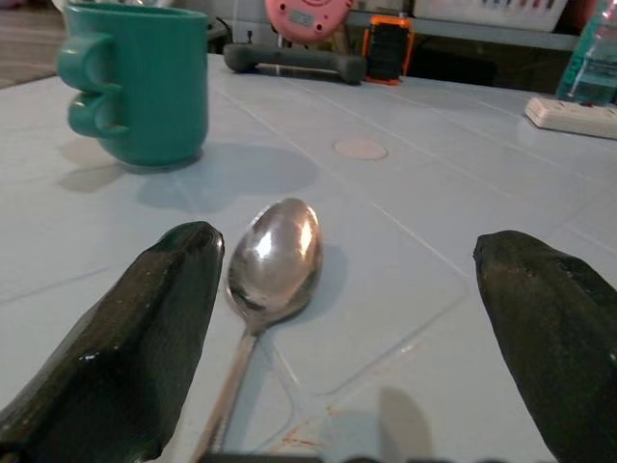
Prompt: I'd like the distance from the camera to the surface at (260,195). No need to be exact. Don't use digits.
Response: Twenty-four centimetres.

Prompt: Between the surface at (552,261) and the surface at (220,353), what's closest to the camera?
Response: The surface at (552,261).

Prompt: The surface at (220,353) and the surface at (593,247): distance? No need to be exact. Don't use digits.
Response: Twenty-two centimetres.

